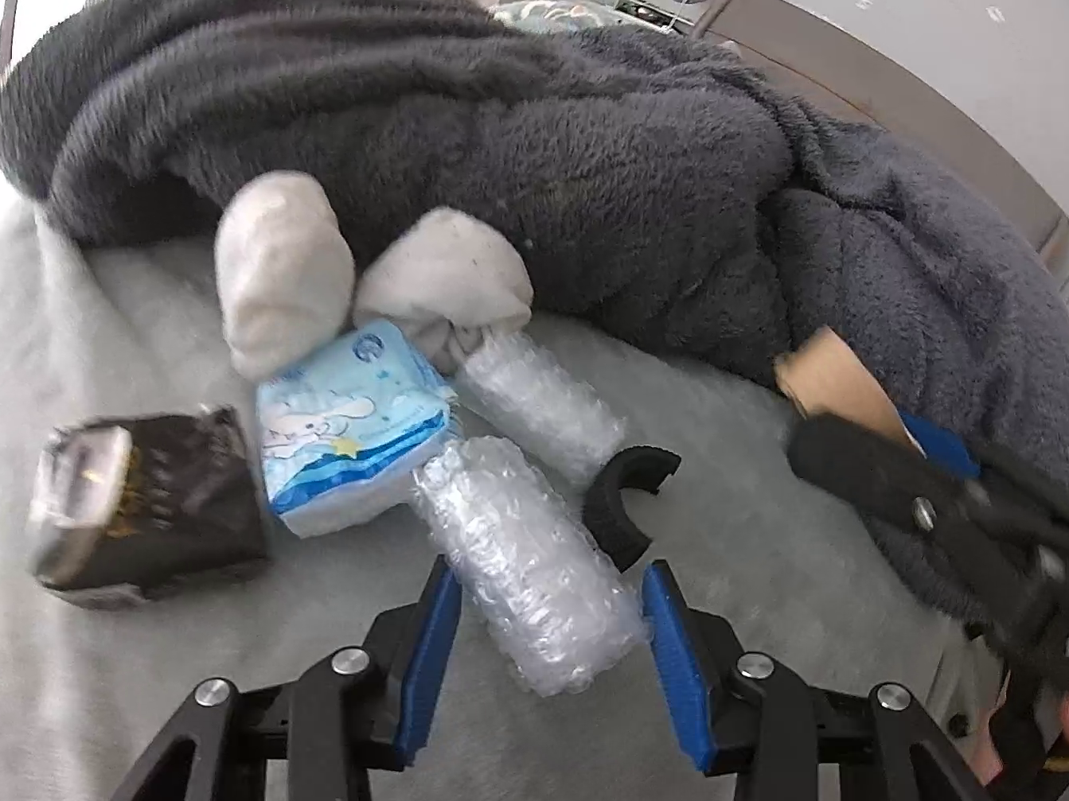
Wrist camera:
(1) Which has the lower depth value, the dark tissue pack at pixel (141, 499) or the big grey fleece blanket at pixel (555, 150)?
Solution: the dark tissue pack
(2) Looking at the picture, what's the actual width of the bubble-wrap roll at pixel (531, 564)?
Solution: 3.0 centimetres
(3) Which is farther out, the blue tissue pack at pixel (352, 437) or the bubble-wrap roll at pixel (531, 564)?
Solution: the blue tissue pack
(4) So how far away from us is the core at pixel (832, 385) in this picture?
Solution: 10.4 centimetres
